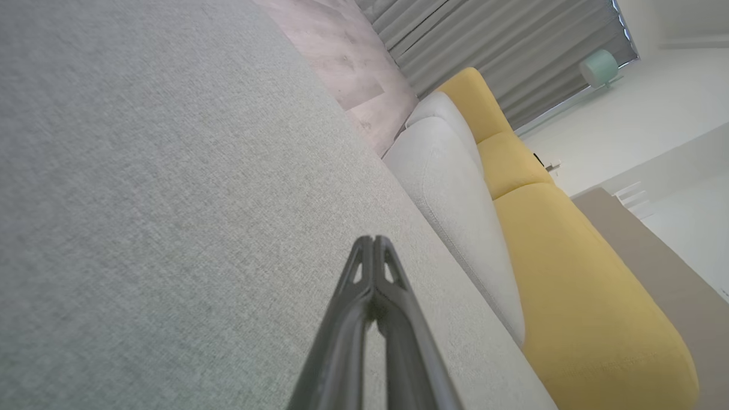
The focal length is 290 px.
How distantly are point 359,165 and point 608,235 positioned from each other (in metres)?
1.524

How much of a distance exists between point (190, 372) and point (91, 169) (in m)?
0.097

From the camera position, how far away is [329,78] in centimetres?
148.2

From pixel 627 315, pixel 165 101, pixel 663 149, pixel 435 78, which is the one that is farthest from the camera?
pixel 435 78

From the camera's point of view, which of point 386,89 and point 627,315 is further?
point 386,89

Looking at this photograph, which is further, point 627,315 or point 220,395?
point 627,315

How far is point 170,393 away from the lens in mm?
110

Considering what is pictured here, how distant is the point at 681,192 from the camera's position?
5.018ft

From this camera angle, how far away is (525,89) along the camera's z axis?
10.335ft

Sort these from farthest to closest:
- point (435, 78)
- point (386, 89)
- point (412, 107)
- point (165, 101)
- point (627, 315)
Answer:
point (435, 78)
point (412, 107)
point (386, 89)
point (627, 315)
point (165, 101)

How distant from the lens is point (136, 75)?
0.167 m

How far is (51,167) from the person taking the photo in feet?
0.378

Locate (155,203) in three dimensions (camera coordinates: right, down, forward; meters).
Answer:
(-0.099, -0.001, 0.139)

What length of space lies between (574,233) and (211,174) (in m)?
1.260

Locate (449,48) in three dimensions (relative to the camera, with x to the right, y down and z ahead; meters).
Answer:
(0.905, -1.665, 3.172)

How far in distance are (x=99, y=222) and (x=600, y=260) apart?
118.0cm

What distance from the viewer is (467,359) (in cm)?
29.2

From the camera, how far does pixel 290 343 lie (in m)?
0.156

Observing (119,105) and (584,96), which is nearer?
(119,105)

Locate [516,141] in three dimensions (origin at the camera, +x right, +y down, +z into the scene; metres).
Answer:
(1.146, -0.483, 2.212)

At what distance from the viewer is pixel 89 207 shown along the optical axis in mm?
119

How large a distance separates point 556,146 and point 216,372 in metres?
2.863

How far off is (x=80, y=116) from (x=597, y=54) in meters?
3.490
